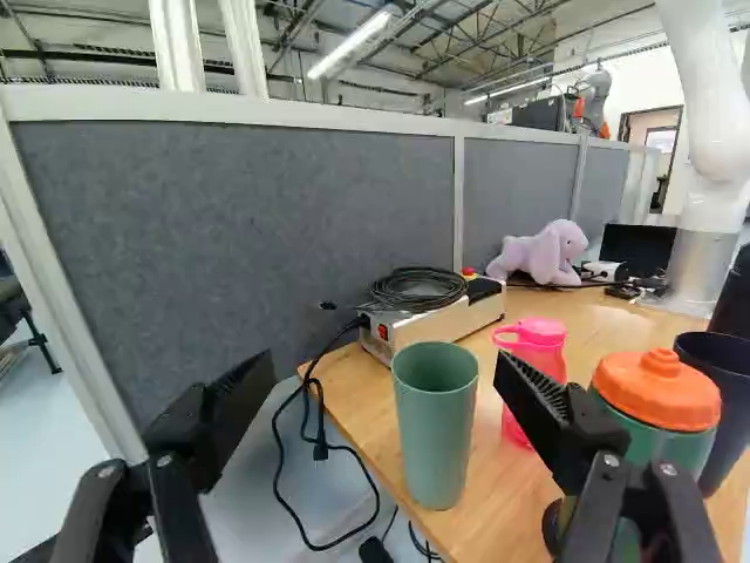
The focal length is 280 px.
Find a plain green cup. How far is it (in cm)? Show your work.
Location: (436, 374)
Endpoints: (434, 343), (434, 508)
Size in the image = 508 - 343 = 165 px
Actual size: about 17.4 cm
Distance from the camera = focal length * actual size / size in the image = 280 * 17.4 / 165 = 29.5 cm
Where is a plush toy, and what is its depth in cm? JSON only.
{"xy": [543, 255], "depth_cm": 80.2}
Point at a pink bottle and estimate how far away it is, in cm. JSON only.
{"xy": [537, 346], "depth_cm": 31.7}
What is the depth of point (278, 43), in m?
4.75
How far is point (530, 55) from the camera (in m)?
5.20
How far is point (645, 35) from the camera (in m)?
3.86
